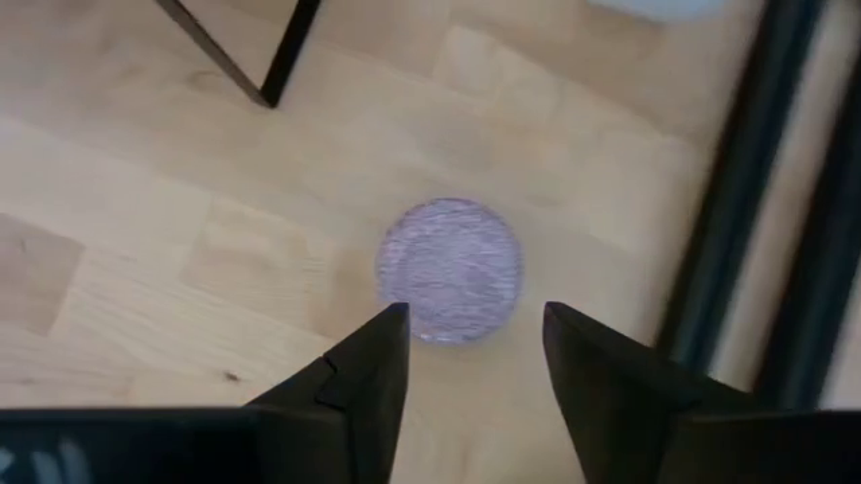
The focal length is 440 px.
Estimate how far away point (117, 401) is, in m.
0.217
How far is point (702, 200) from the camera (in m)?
0.233
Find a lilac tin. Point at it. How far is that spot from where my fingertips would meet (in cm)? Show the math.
Where the fingertips would meet: pixel (474, 318), depth ≈ 10.9 cm
Lilac tin: pixel (447, 270), depth ≈ 18.6 cm
Forward = object depth − fingertip depth = 18.6 − 10.9 = 7.7 cm
Right of the fingertips ≈ -0.4 cm
Down from the fingertips ≈ -0.7 cm
Total distance = √(forward² + right² + down²) = √(7.7² + (-0.4)² + (-0.7)²) = 7.7 cm
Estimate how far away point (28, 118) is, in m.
0.223
